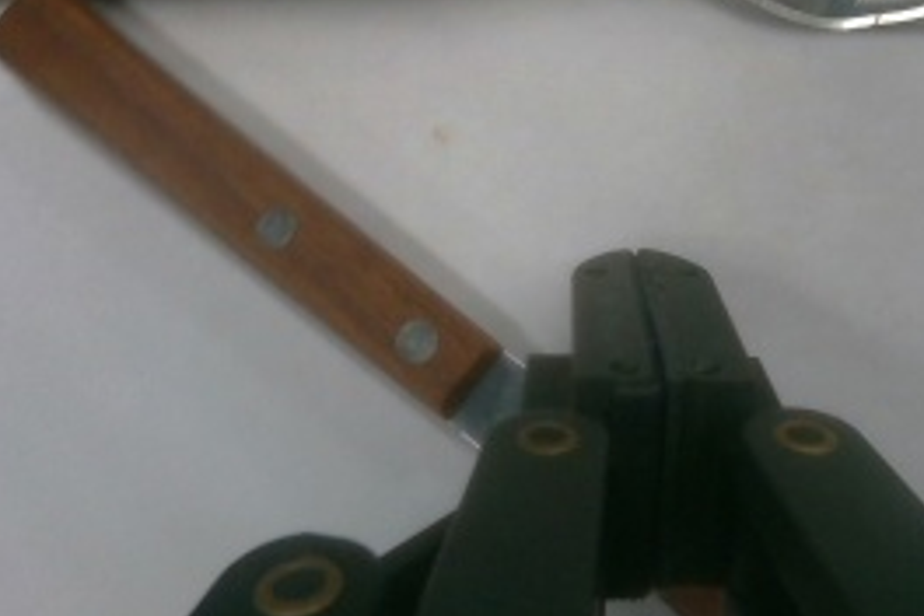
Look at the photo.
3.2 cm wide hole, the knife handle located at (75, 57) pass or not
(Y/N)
Y
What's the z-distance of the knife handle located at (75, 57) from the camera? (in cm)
The depth is 11.9 cm.
